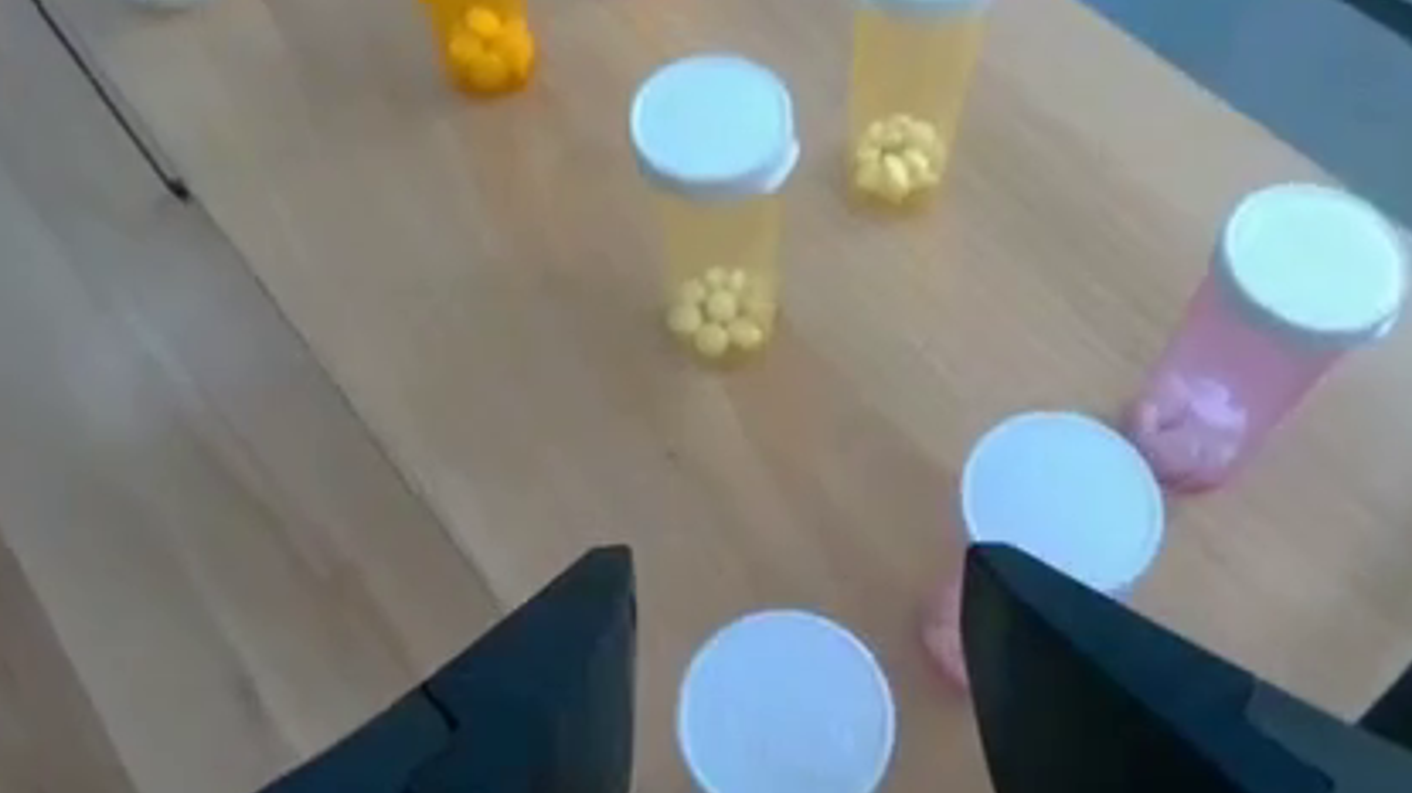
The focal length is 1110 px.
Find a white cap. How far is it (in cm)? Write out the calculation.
Pixel: (1066, 502)
Edge pixels: (970, 454), (1162, 532)
Apparent size = sqrt((1162 - 970)^2 + (532 - 454)^2) = 207 px
Actual size ≈ 2.6 cm
Depth = focal length * actual size / apparent size = 1110 * 2.6 / 207 = 13.9 cm
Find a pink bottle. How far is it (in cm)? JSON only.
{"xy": [1298, 297], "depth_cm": 15.7}
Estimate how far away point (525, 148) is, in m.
0.254
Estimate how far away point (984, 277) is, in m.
0.233
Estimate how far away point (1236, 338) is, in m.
0.169
